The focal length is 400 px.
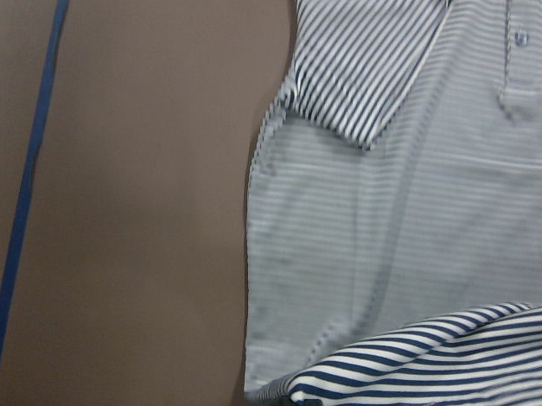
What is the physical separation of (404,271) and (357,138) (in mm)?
113

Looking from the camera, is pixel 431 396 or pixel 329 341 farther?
pixel 329 341

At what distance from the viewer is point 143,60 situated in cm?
33.0

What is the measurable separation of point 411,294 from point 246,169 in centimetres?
16.3

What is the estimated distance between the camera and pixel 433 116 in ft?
1.09

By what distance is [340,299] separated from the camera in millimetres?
311

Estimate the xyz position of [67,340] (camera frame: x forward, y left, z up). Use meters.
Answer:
(0.298, 0.151, -0.103)

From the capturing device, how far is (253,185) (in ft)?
1.05

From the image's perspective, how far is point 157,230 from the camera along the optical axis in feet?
1.02

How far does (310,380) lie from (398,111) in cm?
22.9

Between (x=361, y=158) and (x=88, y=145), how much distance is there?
0.22m

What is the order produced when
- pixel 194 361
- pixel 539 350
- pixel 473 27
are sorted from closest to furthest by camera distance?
pixel 539 350 → pixel 194 361 → pixel 473 27

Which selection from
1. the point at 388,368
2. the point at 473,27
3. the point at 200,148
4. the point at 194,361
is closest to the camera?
the point at 388,368

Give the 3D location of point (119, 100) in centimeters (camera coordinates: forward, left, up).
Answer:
(32.4, 12.2, 8.2)

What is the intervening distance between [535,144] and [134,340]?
35.7 centimetres

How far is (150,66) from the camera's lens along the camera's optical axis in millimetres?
329

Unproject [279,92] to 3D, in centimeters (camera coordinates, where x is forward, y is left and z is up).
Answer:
(32.7, -0.7, 8.9)

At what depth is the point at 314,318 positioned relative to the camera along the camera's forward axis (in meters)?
0.31

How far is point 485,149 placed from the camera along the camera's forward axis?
13.03 inches

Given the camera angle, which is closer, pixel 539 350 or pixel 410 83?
pixel 539 350

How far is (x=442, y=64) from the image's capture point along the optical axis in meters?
0.34

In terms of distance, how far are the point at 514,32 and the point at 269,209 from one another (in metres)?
0.26
